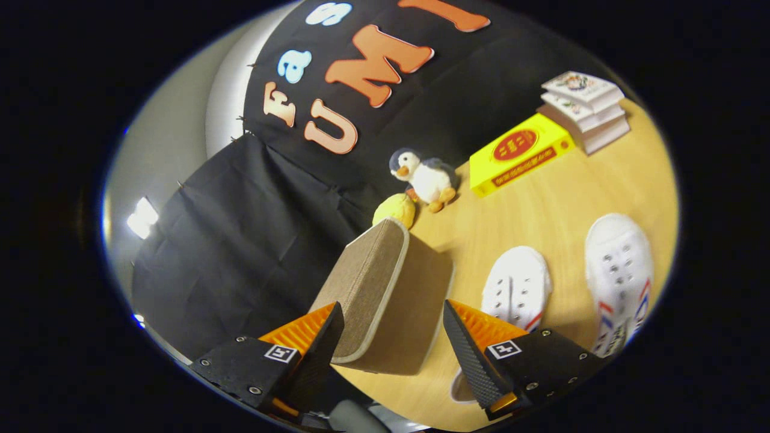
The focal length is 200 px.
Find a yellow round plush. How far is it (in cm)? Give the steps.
Pixel: (396, 209)
Edge pixels: (377, 207), (415, 212)
Size in pixels = sqrt((415 - 377)^2 + (212 - 207)^2) = 38 px
True size: about 12.3 cm
Depth = focal length * true size / size in pixels = 200 * 12.3 / 38 = 64.7 cm
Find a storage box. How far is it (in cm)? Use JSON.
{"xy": [385, 288], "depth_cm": 24.9}
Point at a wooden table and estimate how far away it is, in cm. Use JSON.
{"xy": [559, 198], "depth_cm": 22.3}
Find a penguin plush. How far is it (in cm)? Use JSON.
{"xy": [424, 175], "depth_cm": 52.3}
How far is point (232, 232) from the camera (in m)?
0.850
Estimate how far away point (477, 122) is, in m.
0.542
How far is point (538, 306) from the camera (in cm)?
13.9
